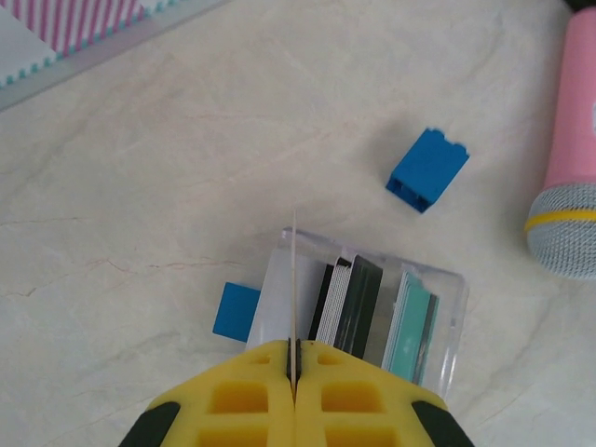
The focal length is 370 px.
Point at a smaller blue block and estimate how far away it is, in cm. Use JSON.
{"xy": [238, 303], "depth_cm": 22.1}
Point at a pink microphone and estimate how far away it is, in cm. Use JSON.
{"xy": [562, 221], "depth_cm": 19.7}
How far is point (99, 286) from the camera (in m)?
0.27
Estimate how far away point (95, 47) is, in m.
0.31
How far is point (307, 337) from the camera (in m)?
0.19
